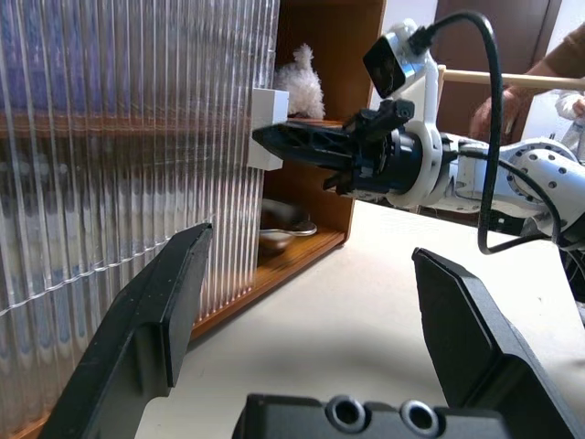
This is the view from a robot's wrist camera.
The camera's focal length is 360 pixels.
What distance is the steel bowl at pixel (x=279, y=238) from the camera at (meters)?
0.419 meters
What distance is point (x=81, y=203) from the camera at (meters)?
0.178 meters
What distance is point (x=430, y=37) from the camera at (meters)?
0.255 meters
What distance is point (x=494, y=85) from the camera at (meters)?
0.214 meters
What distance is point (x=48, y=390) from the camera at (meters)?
0.188 meters
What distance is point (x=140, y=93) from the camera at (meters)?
0.190 meters
